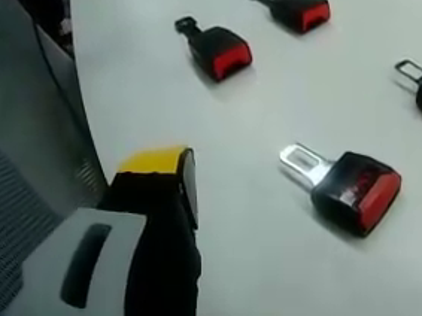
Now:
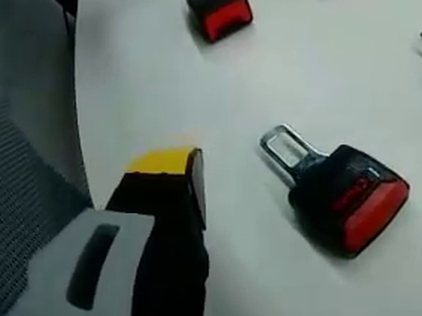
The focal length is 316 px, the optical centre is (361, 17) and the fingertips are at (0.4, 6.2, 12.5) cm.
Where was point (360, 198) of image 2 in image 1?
[366, 187]
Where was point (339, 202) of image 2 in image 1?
[350, 193]
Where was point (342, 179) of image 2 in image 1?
[350, 176]
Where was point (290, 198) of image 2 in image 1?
[310, 198]
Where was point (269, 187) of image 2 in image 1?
[291, 193]
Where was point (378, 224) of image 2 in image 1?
[381, 208]
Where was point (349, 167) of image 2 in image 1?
[355, 166]
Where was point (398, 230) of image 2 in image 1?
[395, 214]
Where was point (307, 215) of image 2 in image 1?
[327, 205]
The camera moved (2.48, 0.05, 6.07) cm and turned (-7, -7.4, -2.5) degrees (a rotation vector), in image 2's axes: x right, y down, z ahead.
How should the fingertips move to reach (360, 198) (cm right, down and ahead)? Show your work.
Same point in image 1: (366, 187)
Lens distortion: noticeable, but triangulation still works here
With the camera's turn undone = (366, 187) rotated by (7, 7.4, 2.5) degrees = (399, 142)
Disparity in y = 142 − 198 = -56 px
Pixels from centre = 142 − 17 = 125 px
Depth = (focal length × move down − pixels from centre × move ahead) / disparity = (316 × 0.05 − 125 × 6.07) / (-56) = (15.8 − 758.75) / (-56) = -742.95 / (-56) = 13.3 cm
Right of the camera ≈ -0.1 cm
Down from the camera ≈ 8.7 cm
Offset = (right, down, depth) − fingertips = (-0.1, 8.7, 13.3) − (0.4, 6.2, 12.5) = (-0.5, 2.5, 0.8) cm
Between the fingers? no
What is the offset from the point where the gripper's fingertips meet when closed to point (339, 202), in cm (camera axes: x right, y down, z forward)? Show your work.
Same point in image 1: (350, 193)
Lens distortion: noticeable, but triangulation still works here
With the camera's turn undone = (350, 193) rotated by (7, 7.4, 2.5) degrees = (384, 146)
Disparity in y = 146 − 202 = -56 px
Pixels from centre = 146 − 17 = 129 px
Depth = (focal length × move down − pixels from centre × move ahead) / disparity = (316 × 0.05 − 129 × 6.07) / (-56) = (15.8 − 783.03) / (-56) = -767.23 / (-56) = 13.7 cm
Right of the camera ≈ -1.1 cm
Down from the camera ≈ 9.2 cm
Offset = (right, down, depth) − fingertips = (-1.1, 9.2, 13.7) − (0.4, 6.2, 12.5) = (-1.5, 3.0, 1.2) cm
Between the fingers? no
